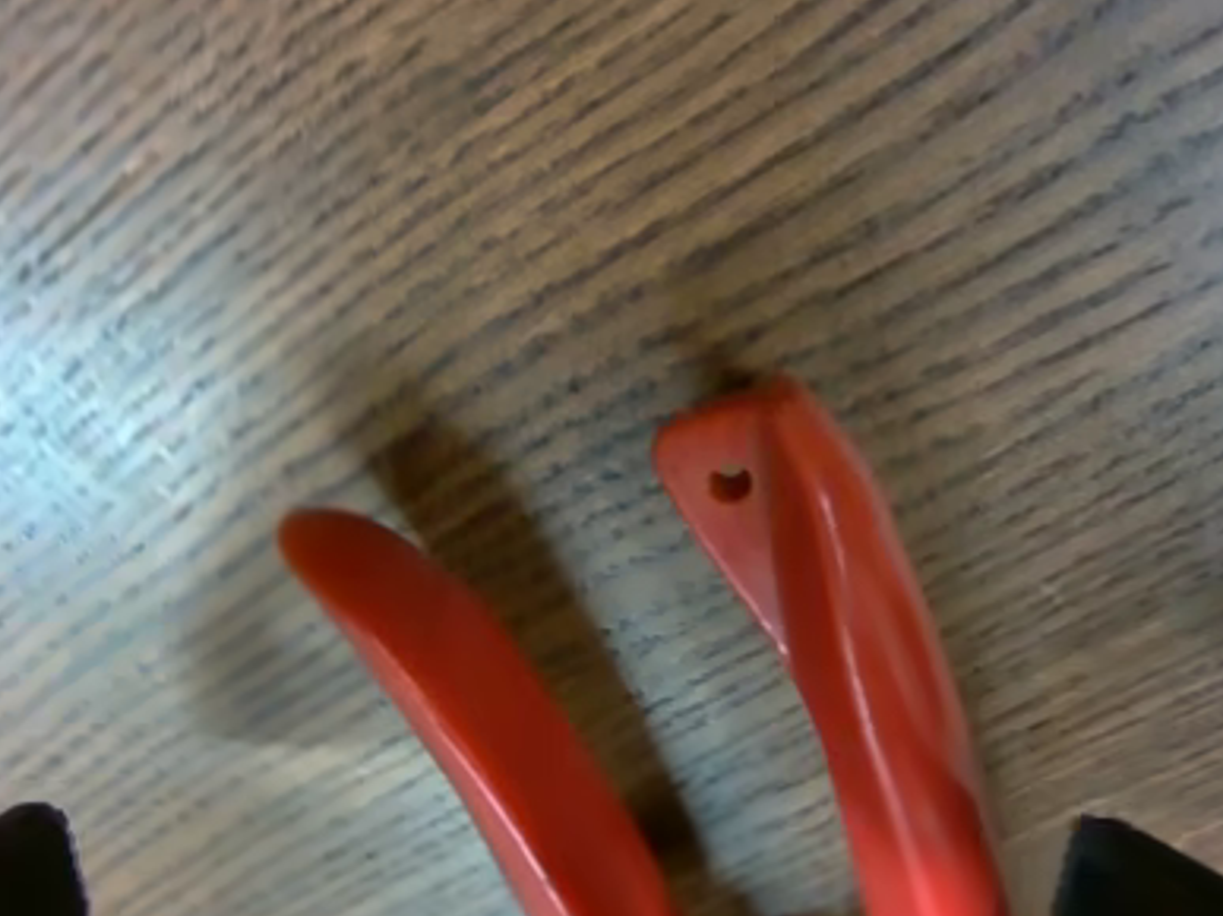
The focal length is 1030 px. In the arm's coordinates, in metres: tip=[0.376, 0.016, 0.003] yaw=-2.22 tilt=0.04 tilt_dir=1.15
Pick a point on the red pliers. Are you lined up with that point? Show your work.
Red pliers: at (753, 456)
Going straight down, the gripper lands at: (564, 850)
Error right in the image ~ 0.015 m
Error up in the image ~ 0.038 m
Image right, in the arm's axes = (cos(yaw), sin(yaw)) = (cos(-2.22), sin(-2.22)) = (-0.605, -0.797)
Image up, in the arm's axes = (-sin(yaw), cos(yaw)) = (0.797, -0.605)
Move = error right * image right + error up * image up = 0.015 * (-0.605, -0.797) + 0.038 * (0.797, -0.605) = (0.021, -0.035) m
New position = tip + move = (0.376, 0.016) + (0.021, -0.035) = (0.397, -0.019) m
Length of the move = sqrt(0.021**2 + (-0.035)**2) = 0.041 m
Lined up (within 0.02 m)? 0.041 >= 0.02, so no
